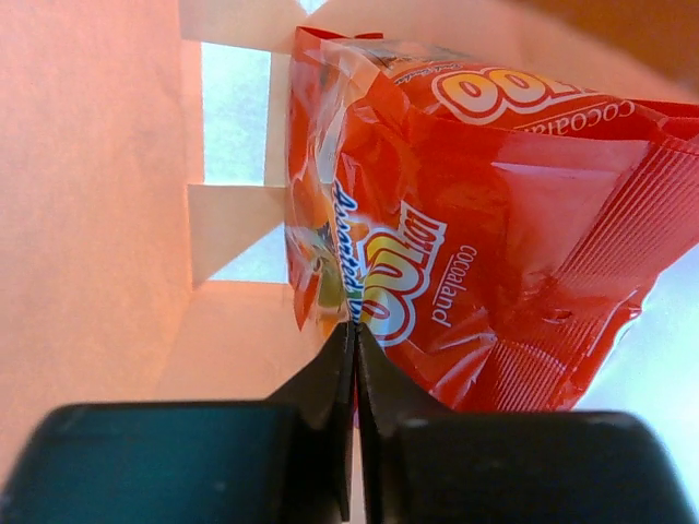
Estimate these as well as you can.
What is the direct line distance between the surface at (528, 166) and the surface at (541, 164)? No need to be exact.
3 millimeters
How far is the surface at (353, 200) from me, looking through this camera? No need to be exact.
127 millimeters
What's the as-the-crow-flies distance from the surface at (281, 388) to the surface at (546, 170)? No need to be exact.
88 millimeters
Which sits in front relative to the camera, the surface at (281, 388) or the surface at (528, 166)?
The surface at (281, 388)
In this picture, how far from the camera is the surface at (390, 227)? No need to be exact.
127 millimeters
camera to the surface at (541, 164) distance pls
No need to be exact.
114 millimeters
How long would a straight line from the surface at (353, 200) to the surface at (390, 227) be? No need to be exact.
14 millimeters
